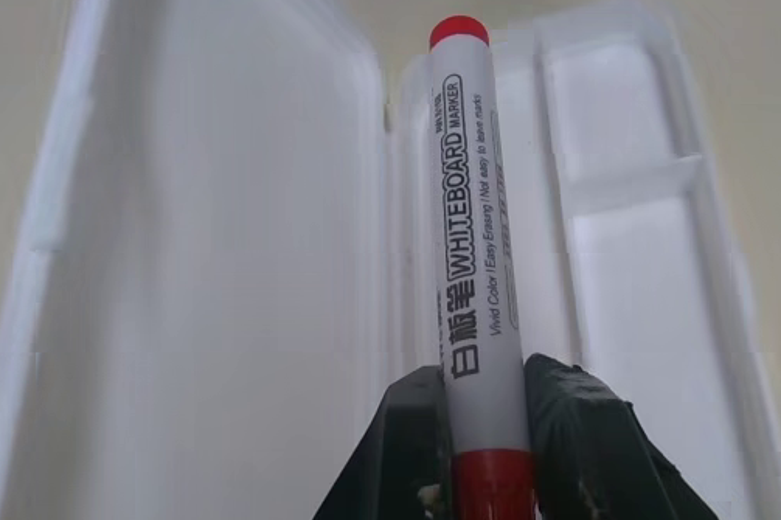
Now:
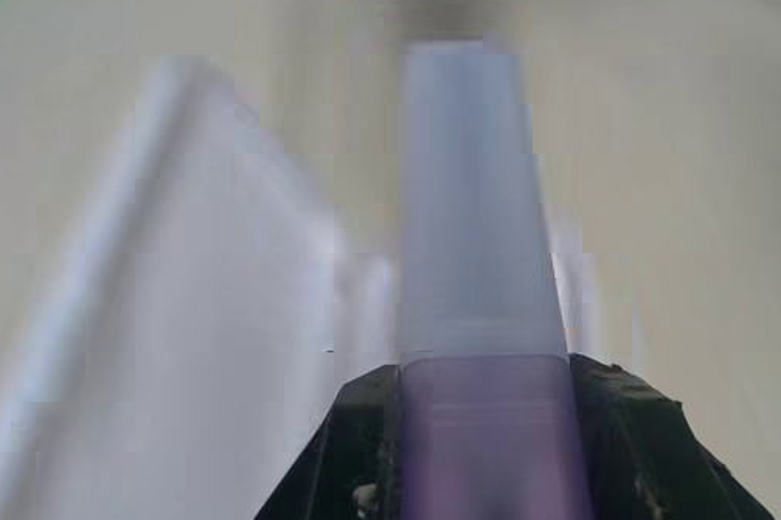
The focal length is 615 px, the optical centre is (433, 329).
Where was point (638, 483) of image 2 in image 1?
on the gripper
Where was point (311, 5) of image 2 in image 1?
out of view
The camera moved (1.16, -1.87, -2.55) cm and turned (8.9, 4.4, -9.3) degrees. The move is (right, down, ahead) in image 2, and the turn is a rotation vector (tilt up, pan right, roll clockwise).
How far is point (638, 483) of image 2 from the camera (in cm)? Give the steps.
In image 1: it moves with the camera, so can't triangulate
Estimated depth ≈ 6.8 cm
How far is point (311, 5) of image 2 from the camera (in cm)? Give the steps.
In image 1: out of view, so can't triangulate
Estimated depth ≈ 35.3 cm
